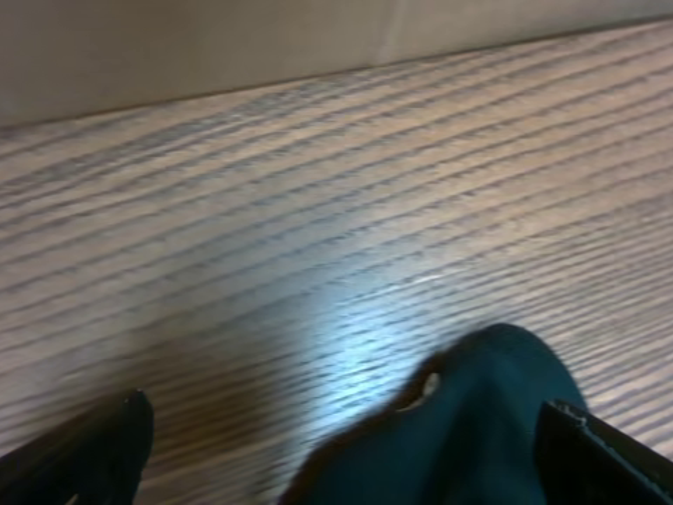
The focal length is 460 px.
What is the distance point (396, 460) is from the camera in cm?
13.0

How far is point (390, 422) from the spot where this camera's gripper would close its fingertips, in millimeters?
48

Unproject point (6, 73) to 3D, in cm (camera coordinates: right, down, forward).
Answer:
(-9.1, -4.9, 12.6)

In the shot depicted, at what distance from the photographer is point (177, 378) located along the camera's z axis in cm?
13.8

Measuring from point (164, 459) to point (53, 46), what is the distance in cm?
11.7

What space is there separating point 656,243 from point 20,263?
0.221 meters

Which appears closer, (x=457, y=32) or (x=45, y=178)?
(x=45, y=178)

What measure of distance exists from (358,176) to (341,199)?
0.011 m

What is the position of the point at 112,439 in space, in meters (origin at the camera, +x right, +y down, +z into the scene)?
(-0.040, 0.033, 0.081)

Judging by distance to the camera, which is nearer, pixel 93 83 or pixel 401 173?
pixel 93 83

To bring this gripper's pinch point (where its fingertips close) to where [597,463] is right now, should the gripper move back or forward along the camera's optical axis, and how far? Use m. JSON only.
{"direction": "back", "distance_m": 0.023}

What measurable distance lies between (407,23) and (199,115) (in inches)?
3.10

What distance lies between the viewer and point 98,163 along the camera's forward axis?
15.3cm

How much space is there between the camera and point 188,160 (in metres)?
0.157

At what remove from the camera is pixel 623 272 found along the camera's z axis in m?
0.164

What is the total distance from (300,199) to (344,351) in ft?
0.175

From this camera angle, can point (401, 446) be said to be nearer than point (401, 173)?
Yes

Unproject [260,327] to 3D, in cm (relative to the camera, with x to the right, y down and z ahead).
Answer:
(-2.4, 2.4, 14.4)

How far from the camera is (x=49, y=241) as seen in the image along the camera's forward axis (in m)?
0.145

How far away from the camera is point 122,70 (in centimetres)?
13.8

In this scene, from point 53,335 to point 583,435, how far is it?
141mm

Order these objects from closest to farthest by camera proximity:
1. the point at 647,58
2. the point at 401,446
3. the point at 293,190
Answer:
the point at 401,446 → the point at 293,190 → the point at 647,58

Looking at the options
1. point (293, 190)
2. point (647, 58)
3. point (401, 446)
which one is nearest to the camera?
point (401, 446)

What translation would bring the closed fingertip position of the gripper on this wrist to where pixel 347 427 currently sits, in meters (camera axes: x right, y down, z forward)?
(0.002, 0.020, 0.044)

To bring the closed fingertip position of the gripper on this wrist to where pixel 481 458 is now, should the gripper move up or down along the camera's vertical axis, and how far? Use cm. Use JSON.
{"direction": "down", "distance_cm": 2.6}

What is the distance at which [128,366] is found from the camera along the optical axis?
13.7 cm

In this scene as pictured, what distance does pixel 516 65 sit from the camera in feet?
0.604
